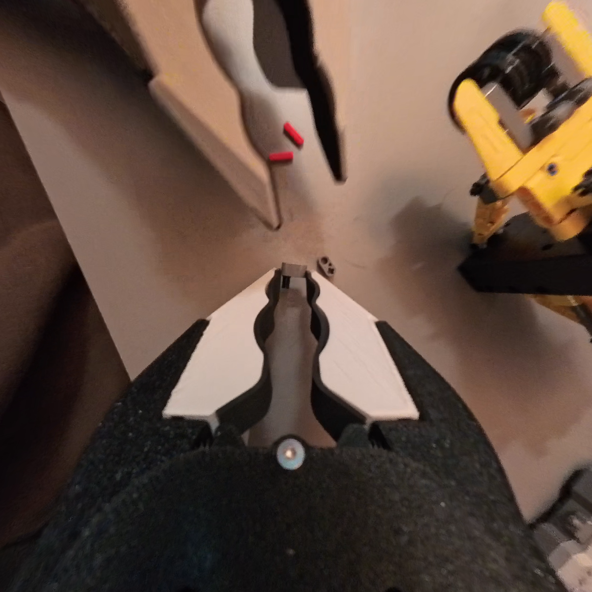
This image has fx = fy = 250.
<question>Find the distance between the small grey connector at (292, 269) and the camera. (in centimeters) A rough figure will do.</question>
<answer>15</answer>
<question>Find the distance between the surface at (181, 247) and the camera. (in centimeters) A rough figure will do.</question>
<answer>17</answer>
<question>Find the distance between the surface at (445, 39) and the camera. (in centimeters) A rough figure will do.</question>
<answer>17</answer>
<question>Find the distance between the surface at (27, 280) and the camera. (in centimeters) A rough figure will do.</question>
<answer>15</answer>
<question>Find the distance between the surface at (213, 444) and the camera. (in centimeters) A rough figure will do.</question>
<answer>6</answer>
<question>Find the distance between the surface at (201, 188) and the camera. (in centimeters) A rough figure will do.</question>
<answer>17</answer>
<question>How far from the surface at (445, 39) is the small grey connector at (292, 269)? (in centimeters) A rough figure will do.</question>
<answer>19</answer>
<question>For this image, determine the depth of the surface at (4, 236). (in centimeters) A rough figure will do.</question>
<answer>15</answer>
